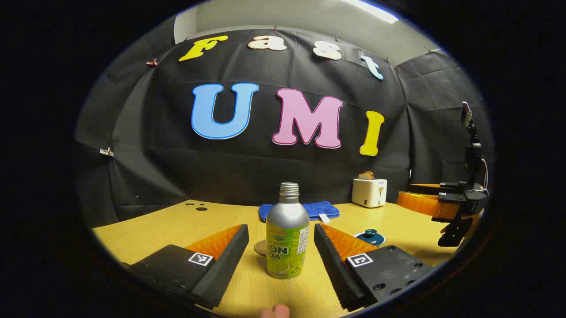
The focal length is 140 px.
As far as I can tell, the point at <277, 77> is 62 centimetres from the camera.
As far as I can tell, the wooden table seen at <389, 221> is 39 centimetres from the camera.
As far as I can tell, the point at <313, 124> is 67 centimetres from the camera.
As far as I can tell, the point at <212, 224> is 37 centimetres from the camera.
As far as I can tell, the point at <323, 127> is 69 centimetres from the camera.
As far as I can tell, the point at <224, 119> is 58 centimetres from the camera.
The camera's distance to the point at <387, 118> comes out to 81 centimetres.
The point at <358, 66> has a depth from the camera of 74 centimetres.
